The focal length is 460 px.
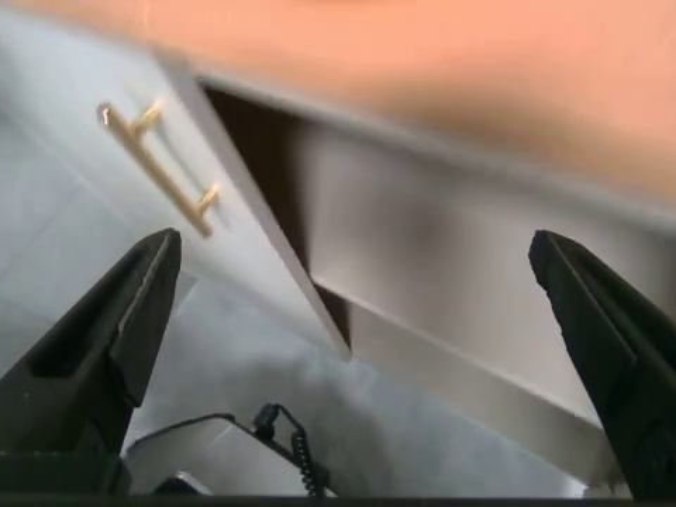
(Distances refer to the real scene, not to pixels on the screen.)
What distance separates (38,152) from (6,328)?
29.7cm

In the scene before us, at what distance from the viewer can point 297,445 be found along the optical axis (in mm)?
657

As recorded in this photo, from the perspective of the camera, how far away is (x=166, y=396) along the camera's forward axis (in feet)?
3.20

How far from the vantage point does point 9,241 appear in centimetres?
67.5

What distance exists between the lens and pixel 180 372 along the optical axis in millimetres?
994

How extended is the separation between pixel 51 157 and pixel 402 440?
75.0cm

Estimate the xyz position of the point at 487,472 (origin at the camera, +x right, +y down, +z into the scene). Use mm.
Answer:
(255, 374, 793)

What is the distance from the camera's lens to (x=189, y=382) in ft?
3.21

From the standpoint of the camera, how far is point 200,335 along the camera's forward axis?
3.359 feet

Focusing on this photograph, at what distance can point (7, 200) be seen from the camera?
65.0 cm

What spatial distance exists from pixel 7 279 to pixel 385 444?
0.69 metres

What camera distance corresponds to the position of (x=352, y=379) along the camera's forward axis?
0.91 m

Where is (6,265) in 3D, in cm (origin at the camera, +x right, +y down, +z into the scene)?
(-50.8, 1.8, 68.7)

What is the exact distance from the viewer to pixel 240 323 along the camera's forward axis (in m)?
1.02

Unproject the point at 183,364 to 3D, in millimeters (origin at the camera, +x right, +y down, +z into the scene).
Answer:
(-339, 243, 1002)

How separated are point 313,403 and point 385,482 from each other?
194mm

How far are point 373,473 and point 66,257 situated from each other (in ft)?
2.14

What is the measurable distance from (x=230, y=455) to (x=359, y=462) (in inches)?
12.80
